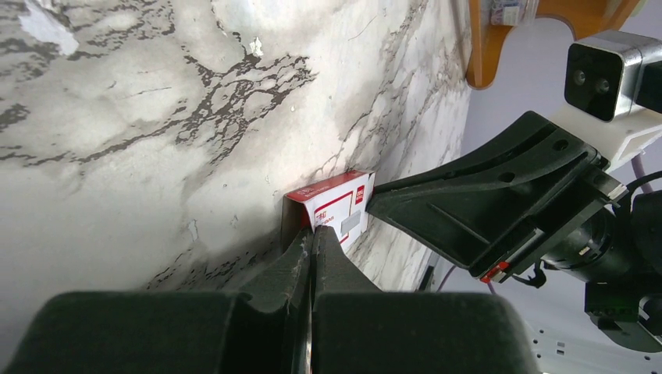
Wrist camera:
the point at (x=43, y=280) depth (from camera) (cm) = 6.7
the point at (x=27, y=286) observed depth (cm) = 6.5
farther item, the point at (x=127, y=250) vs the point at (x=354, y=97) = point at (x=354, y=97)
nearer of the point at (x=87, y=250) and the point at (x=256, y=117) = point at (x=87, y=250)
